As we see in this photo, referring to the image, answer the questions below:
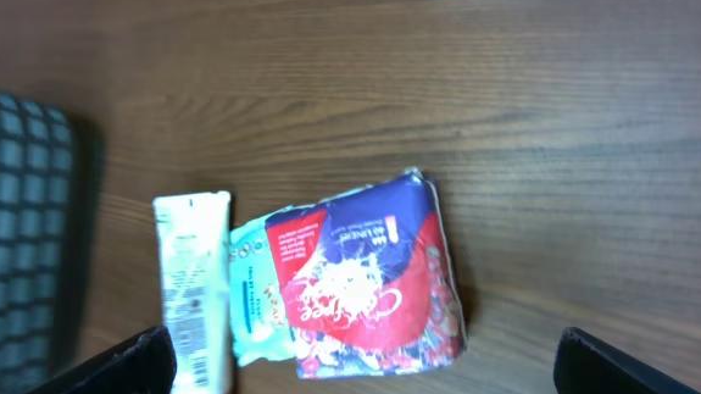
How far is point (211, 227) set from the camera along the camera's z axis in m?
0.37

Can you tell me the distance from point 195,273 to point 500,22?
32.4 centimetres

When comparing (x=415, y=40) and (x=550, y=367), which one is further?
(x=415, y=40)

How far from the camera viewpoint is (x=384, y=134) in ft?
1.05

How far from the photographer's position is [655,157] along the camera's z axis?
234mm

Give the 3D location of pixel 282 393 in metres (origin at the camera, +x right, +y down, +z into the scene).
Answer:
(-0.061, 0.177, 0.355)

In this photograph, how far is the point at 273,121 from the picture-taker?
0.37 m

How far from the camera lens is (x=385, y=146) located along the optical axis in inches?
12.51

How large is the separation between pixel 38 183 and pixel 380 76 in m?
0.37

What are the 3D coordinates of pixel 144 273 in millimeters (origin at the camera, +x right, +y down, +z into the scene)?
(-231, 86, 447)

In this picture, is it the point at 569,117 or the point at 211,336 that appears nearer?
the point at 569,117

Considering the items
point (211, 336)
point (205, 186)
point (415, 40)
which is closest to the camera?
point (415, 40)

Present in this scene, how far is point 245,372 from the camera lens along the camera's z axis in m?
0.38

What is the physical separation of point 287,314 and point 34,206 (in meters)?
0.32

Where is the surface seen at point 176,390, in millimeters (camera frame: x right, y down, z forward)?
(-152, 170, 346)

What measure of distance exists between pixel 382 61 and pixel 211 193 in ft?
0.66

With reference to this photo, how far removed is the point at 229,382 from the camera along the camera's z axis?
14.13 inches

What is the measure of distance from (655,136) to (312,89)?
256mm

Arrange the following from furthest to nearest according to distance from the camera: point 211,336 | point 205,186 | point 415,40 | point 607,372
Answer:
point 205,186 > point 211,336 > point 415,40 > point 607,372

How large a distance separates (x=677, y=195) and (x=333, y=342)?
0.762 feet

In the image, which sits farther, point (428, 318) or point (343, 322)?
point (343, 322)

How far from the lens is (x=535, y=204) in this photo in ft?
0.87

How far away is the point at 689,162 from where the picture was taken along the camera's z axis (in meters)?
0.23
